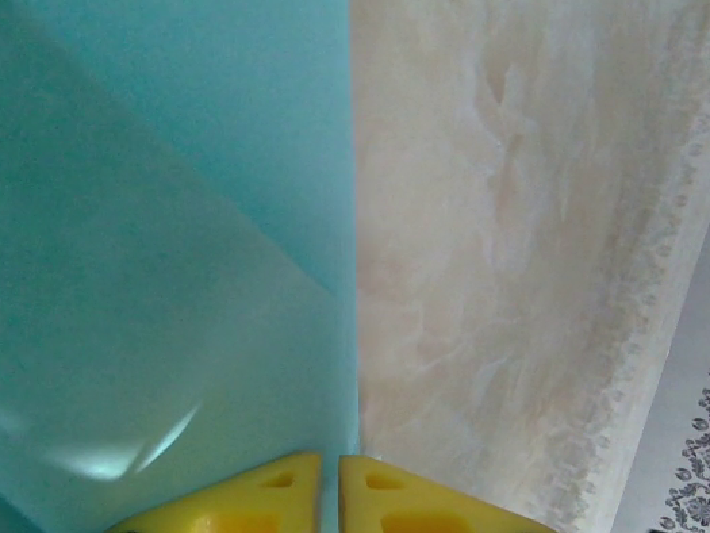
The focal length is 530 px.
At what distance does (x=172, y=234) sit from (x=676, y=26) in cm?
25.4

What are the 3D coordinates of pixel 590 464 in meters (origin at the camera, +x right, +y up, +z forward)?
(0.150, -0.127, 0.343)

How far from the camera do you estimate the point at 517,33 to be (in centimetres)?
12.1

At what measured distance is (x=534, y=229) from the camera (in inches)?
6.25

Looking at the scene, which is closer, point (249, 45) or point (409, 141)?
point (249, 45)

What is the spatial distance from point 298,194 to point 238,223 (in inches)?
0.46

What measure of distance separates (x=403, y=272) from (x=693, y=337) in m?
0.616

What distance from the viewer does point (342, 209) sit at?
8.7cm

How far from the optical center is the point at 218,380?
0.074 metres

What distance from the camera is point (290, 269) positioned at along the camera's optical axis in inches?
3.18

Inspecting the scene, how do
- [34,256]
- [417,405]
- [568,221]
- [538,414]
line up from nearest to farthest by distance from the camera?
[34,256], [417,405], [568,221], [538,414]

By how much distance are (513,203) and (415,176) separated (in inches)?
1.98

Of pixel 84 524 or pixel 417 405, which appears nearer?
pixel 84 524

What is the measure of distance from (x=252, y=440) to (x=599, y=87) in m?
0.156

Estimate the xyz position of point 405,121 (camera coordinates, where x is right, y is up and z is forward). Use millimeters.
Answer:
(9, 25, 95)

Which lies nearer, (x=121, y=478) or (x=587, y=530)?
(x=121, y=478)

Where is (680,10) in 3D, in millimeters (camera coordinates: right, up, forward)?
(136, 107, 232)

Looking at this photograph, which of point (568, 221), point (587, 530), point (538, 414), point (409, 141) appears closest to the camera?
point (409, 141)

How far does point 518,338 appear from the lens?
17.2 centimetres

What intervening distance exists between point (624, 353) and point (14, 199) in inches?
14.09

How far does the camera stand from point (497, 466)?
0.188 m

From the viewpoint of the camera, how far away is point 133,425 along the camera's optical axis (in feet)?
0.211

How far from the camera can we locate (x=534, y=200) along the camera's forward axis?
15.3 centimetres
